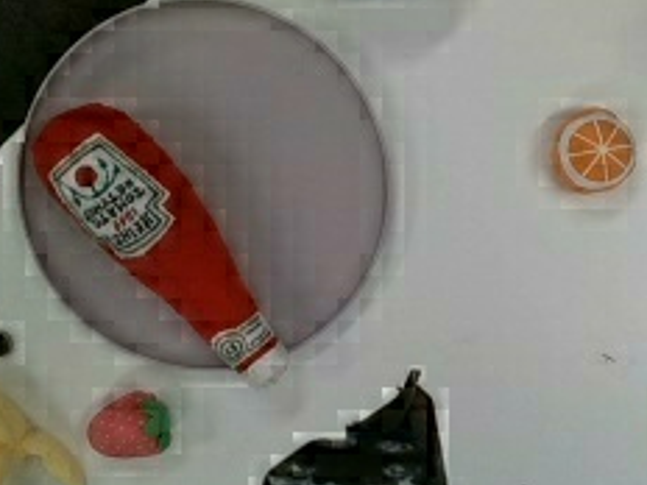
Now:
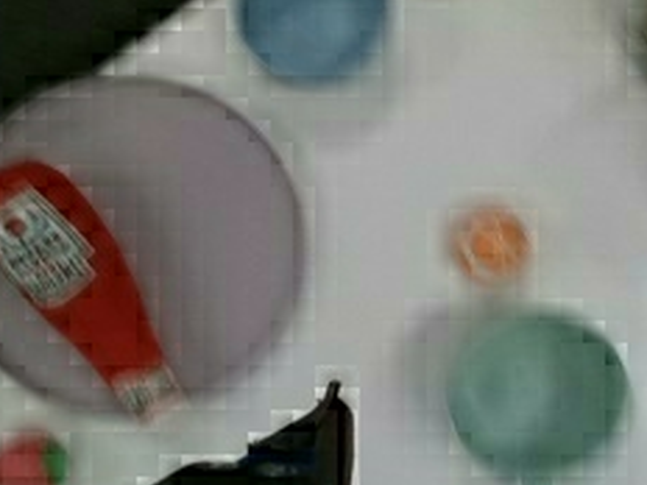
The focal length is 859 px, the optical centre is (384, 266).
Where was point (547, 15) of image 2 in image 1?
[434, 61]
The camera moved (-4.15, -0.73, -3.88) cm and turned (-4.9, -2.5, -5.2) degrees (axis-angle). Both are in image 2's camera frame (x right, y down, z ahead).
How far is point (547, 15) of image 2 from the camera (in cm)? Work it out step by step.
Same point in image 1: (434, 61)
Lens distortion: small
With the camera's turn undone = (434, 61) rotated by (4.9, 2.5, 5.2) degrees = (496, -12)
Disparity in x = 496 − 547 = -51 px
Pixels from centre = 496 − 384 = 112 px
Depth = (focal length × move right − pixels from centre × move ahead) / disparity = (859 × (-4.15) − 112 × (-3.88)) / (-51) = (-3564.85 − (-434.56)) / (-51) = -3130.29 / (-51) = 61.4 cm
